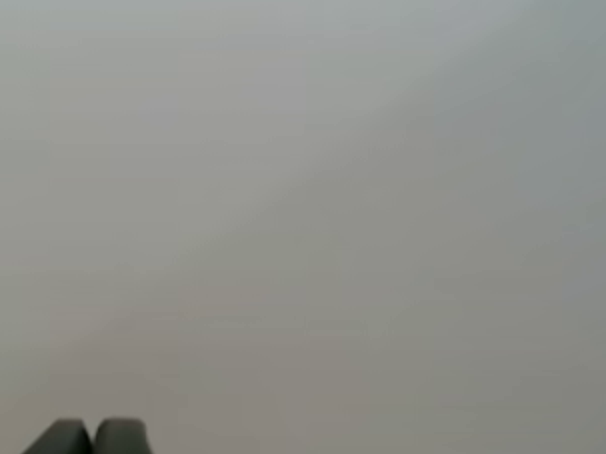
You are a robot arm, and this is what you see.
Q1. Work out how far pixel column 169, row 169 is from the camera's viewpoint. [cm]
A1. About 46.9 cm

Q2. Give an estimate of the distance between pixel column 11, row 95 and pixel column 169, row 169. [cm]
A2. About 10.6 cm

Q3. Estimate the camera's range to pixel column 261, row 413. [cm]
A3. About 49.9 cm

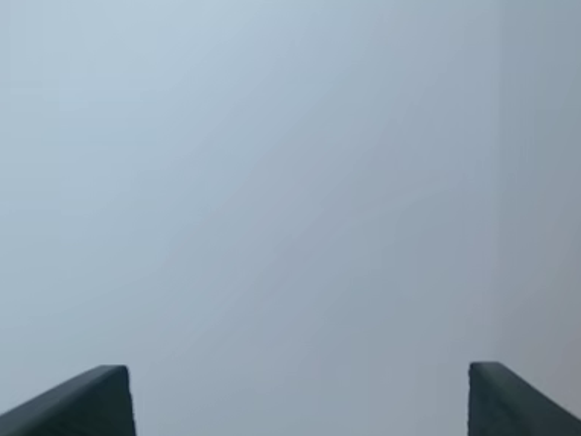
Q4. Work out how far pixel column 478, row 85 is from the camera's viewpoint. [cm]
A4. About 51.3 cm

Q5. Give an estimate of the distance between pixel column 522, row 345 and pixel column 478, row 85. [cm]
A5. About 25.4 cm

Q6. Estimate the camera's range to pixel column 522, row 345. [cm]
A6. About 55.5 cm

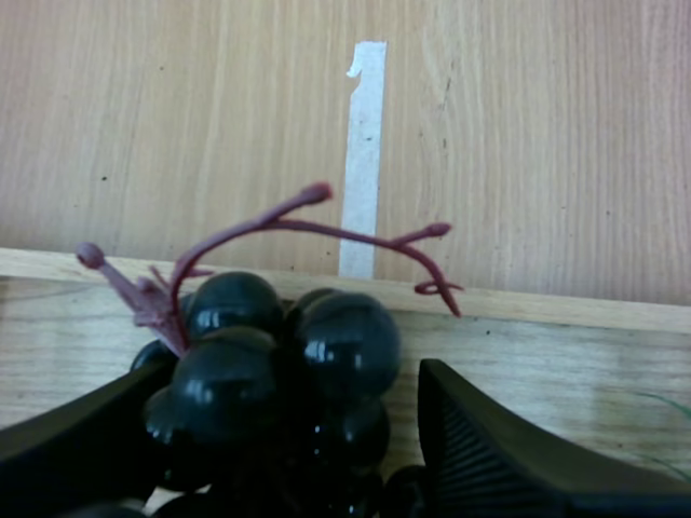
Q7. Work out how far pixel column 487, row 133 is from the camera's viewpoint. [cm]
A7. About 15.1 cm

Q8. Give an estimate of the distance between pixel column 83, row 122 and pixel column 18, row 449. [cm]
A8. About 13.0 cm

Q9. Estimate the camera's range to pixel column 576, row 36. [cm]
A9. About 15.6 cm

